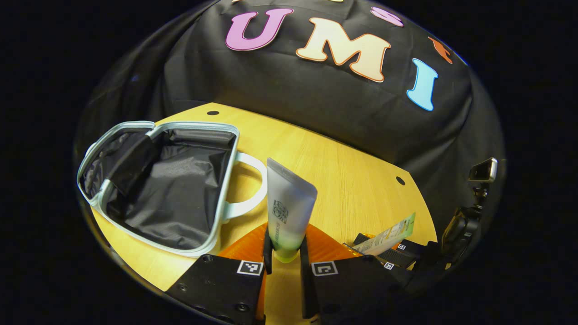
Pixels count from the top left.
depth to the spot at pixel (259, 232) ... 11.1 centimeters.
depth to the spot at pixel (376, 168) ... 50.6 centimeters.
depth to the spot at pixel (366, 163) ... 51.4 centimeters.
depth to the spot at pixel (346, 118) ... 52.9 centimeters.
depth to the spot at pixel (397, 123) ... 46.0 centimeters.
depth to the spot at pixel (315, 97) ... 51.2 centimeters.
